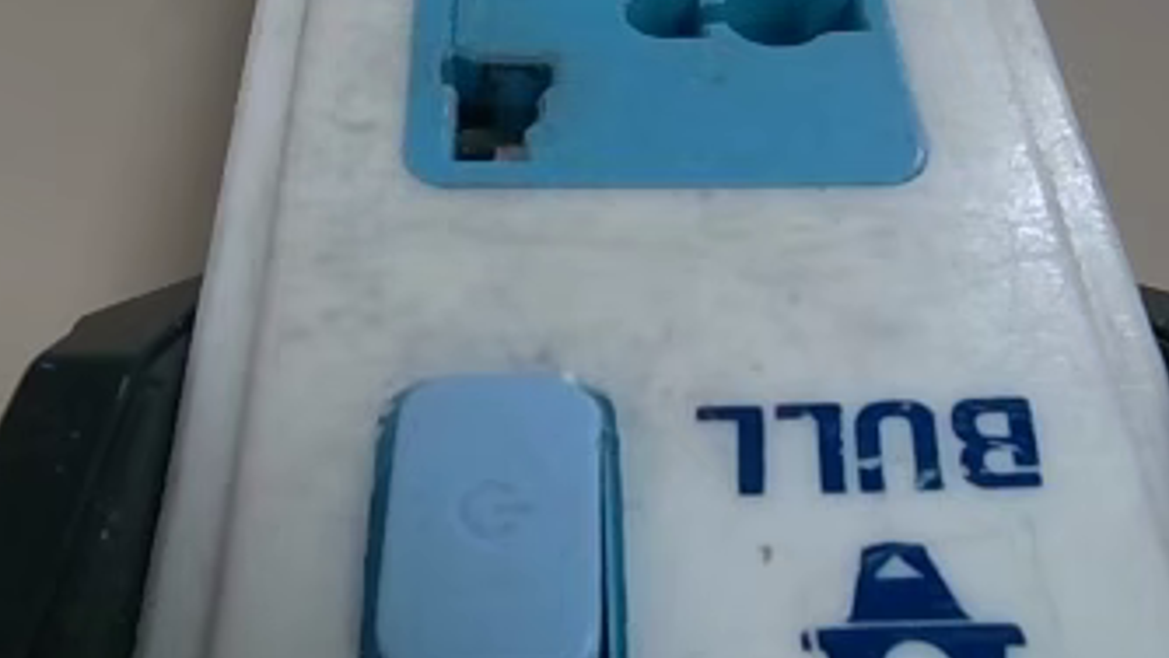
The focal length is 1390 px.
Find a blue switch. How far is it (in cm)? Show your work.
Position in the image: (491, 568)
Endpoints: (369, 563), (617, 563)
Apparent size = 617 - 369 = 248 px
Actual size ≈ 1.2 cm
Depth = focal length × actual size / apparent size = 1390 × 1.2 / 248 = 6.7 cm
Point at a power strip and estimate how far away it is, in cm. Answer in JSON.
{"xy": [694, 586], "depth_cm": 6.8}
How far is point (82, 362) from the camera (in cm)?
7.8
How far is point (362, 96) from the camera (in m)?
0.090
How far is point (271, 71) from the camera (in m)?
0.093
